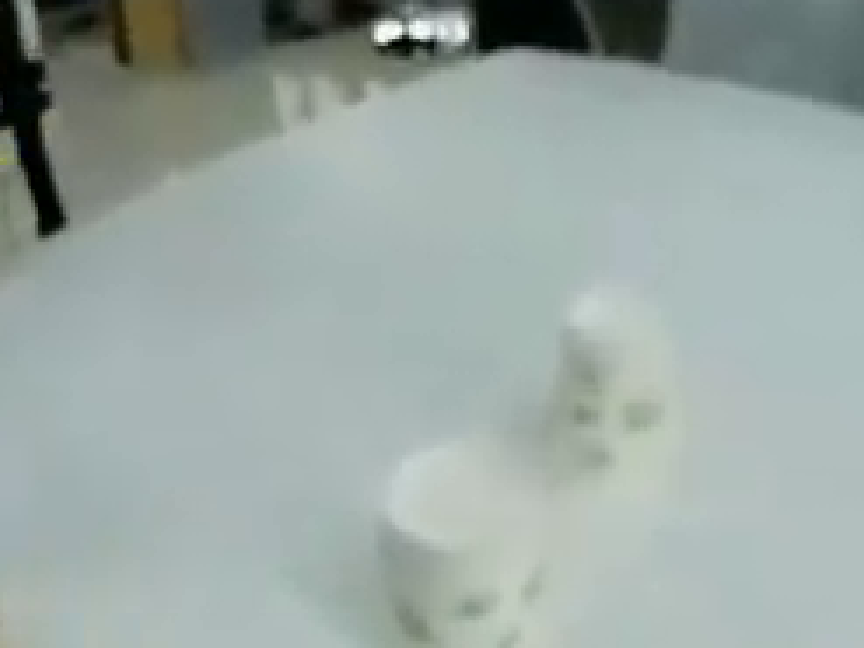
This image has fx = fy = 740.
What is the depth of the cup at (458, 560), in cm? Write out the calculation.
True span ≈ 5.5 cm
Edge pixels: (383, 560), (543, 560)
Span in the image = 543 - 383 = 160 px
Distance from the camera = focal length × true span / span in the image = 740 × 5.5 / 160 = 25.4 cm
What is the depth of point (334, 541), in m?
0.335
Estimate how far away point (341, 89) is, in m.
4.194
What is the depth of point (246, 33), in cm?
504.4
